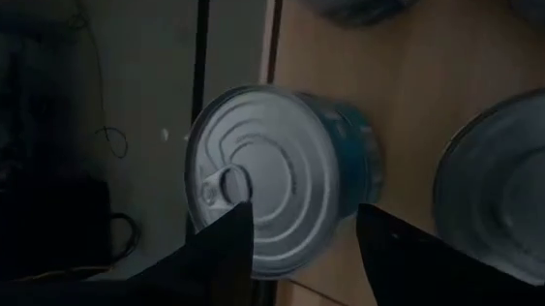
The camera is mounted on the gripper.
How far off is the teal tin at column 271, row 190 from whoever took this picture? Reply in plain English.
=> Its depth is about 13.1 cm.
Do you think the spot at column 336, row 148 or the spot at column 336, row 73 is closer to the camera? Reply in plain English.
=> The spot at column 336, row 148, it seems.
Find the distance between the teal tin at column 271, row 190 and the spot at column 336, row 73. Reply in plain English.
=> About 8.9 cm.
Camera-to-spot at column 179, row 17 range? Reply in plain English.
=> 155.9 cm.
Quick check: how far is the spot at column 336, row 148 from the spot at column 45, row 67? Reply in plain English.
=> Approximately 289.4 cm.
